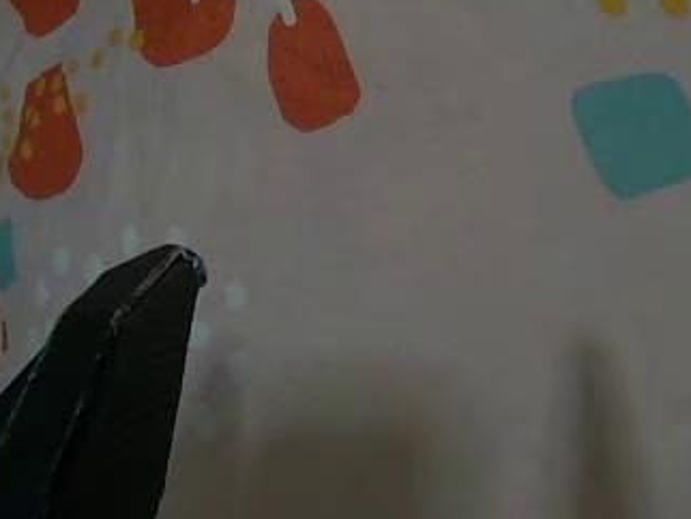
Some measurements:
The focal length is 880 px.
Query: Give me the depth of point (329, 436).
Result: Approx. 0.193 meters.
Query: How far away from the viewer does point (389, 247) sit?
Result: Approx. 0.190 meters.
Query: Which one is closer up, point (638, 282) or point (134, 5)?
Result: Point (638, 282).
Query: Judging from the image, how far is point (389, 247) from point (329, 436)?
Result: Approx. 0.043 meters.
Query: From point (387, 466), how far is point (134, 5)?
Result: Approx. 0.125 meters.
